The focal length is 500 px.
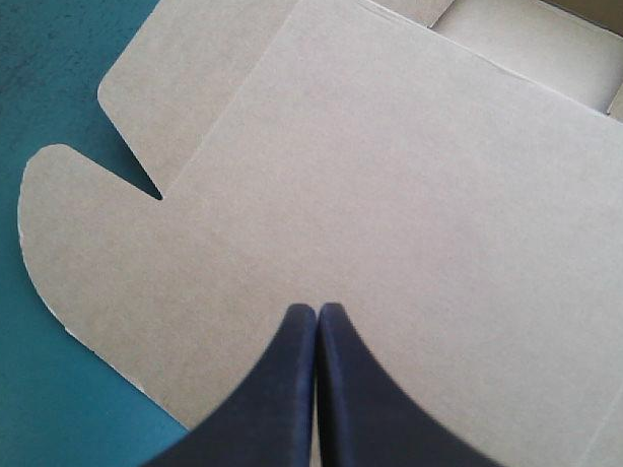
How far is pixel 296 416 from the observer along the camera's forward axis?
0.246 ft

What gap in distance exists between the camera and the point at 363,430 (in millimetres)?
71

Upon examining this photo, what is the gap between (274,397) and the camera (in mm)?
80

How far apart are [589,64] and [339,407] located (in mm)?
444

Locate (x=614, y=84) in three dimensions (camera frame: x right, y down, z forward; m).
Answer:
(0.249, -0.123, 0.412)

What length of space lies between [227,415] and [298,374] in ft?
0.054

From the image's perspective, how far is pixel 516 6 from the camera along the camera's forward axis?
1.456 ft

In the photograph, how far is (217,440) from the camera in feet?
0.223

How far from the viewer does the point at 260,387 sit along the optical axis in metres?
0.083

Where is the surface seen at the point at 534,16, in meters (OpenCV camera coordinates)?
(0.197, -0.192, 0.439)

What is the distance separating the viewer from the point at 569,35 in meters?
0.433

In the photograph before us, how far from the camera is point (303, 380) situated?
87mm

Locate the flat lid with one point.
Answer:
[411,191]

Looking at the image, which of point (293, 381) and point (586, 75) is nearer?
point (293, 381)

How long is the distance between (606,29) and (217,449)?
1.650ft

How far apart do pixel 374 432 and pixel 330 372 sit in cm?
2.0
